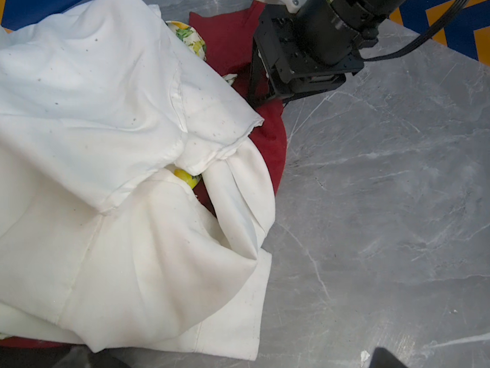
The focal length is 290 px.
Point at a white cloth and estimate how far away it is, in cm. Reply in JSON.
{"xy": [25, 214], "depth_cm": 19.3}
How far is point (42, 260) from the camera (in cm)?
17.8
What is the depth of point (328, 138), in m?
0.367
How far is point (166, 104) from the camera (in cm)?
22.0
